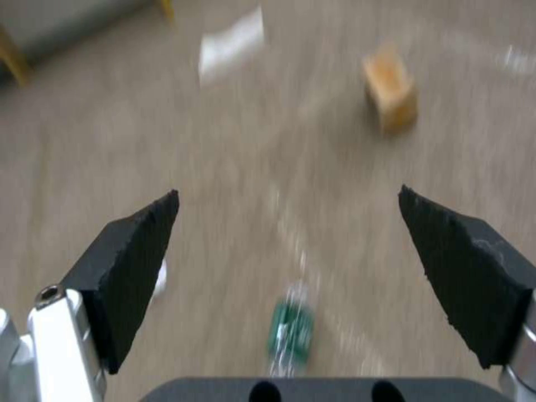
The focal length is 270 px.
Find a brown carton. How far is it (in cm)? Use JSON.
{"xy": [391, 95], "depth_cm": 54.2}
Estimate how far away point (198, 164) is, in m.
0.656
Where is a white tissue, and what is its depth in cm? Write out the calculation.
Position in the image: (232, 44)
Opposite edges: (198, 63), (264, 29)
Size in pixels = √((264 - 198)² + (63 - 29)²) = 74 px
Real size ≈ 23.3 cm
Depth = focal length × real size / size in pixels = 270 × 23.3 / 74 = 85.0 cm
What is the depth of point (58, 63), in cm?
115.0
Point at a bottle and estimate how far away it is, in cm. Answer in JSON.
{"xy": [291, 332], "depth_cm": 37.7}
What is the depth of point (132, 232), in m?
0.088
